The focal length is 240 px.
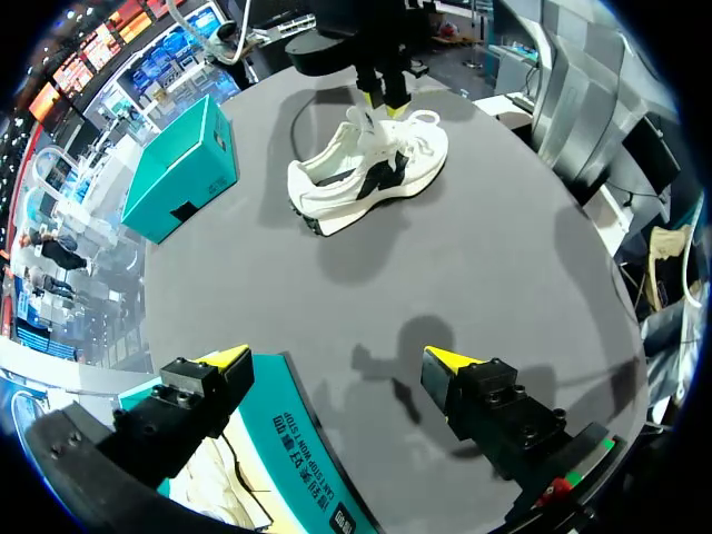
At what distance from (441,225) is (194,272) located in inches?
18.75

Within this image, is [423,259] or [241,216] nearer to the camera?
[423,259]

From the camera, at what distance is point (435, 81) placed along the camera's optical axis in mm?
483

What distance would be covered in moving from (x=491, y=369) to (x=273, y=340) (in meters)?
0.319

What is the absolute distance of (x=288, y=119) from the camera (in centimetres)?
52.8

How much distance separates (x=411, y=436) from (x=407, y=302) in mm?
190

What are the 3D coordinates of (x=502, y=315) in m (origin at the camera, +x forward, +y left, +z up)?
(0.273, -0.214, -0.069)

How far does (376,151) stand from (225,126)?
0.558 metres

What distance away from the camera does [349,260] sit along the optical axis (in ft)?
1.150

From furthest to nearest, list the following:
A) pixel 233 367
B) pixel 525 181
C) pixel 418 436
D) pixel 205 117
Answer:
1. pixel 205 117
2. pixel 525 181
3. pixel 418 436
4. pixel 233 367

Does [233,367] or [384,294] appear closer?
[233,367]

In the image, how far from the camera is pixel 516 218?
12.31 inches

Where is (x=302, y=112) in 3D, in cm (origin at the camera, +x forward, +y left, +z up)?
(52.7, 12.5, 41.1)

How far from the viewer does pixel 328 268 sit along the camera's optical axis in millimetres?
353

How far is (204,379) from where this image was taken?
0.197ft

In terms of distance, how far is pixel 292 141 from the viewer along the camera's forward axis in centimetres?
48.4

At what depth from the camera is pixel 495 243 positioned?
0.309 metres

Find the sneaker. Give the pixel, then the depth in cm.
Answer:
(367,166), 29.5 cm
